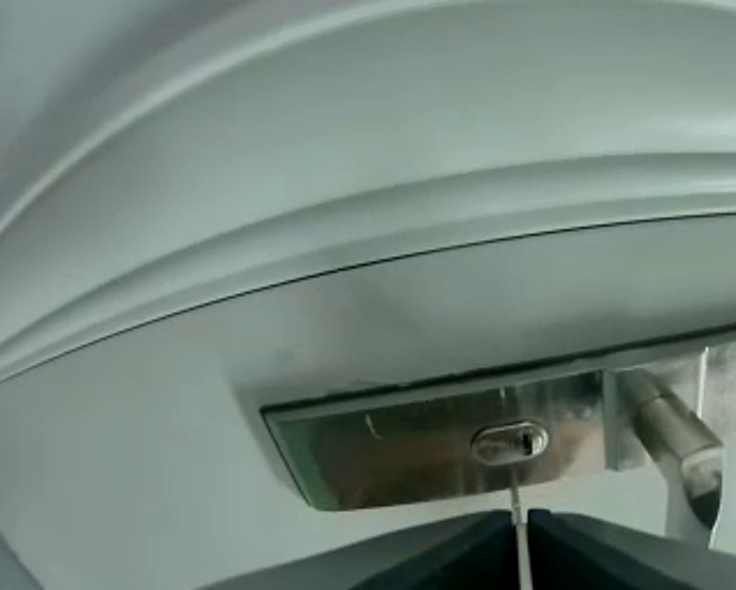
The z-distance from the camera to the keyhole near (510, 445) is 14.1 cm.
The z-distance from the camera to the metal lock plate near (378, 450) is 16.2 cm.
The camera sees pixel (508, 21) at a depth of 10.6 cm.
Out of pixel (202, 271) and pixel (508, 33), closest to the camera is pixel (508, 33).
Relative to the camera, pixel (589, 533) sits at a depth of 6.2 cm.
